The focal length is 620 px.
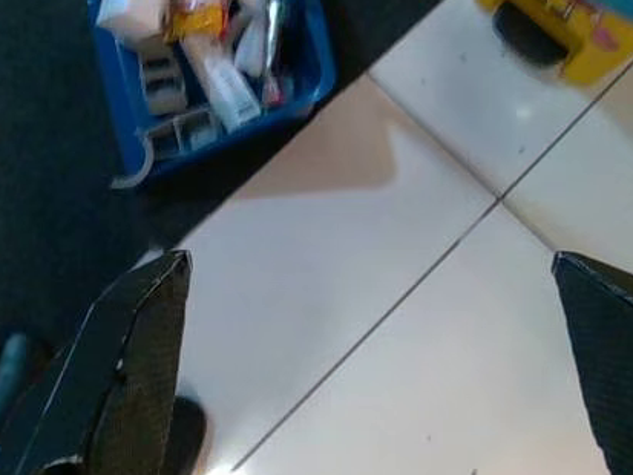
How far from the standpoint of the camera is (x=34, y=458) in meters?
0.068

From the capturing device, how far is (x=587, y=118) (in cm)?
76.4

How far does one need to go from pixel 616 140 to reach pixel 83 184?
65.8cm

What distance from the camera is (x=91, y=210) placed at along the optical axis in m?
0.738

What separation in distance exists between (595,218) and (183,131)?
508mm

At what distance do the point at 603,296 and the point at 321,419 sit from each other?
26.03 inches

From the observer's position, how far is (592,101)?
767mm

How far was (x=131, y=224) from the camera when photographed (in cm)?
73.6

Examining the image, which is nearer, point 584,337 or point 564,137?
point 584,337

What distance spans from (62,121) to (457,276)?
20.27 inches

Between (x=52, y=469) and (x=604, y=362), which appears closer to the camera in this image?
(x=52, y=469)

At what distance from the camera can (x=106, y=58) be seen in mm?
750

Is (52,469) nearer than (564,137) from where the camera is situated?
Yes

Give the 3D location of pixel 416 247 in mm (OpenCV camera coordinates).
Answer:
(119, 11, 746)

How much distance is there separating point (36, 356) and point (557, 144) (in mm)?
667

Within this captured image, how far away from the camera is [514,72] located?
30.20 inches

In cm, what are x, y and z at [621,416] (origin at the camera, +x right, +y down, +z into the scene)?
(4.4, 2.6, 9.1)

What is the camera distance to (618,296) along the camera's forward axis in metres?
0.091

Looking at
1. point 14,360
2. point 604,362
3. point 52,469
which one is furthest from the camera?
point 14,360

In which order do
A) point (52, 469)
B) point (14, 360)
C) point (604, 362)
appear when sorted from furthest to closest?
point (14, 360), point (604, 362), point (52, 469)

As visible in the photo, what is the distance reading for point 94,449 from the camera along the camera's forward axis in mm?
71

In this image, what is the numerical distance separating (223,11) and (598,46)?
1.382ft

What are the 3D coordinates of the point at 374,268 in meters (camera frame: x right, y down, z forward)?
(0.069, 0.036, 0.744)
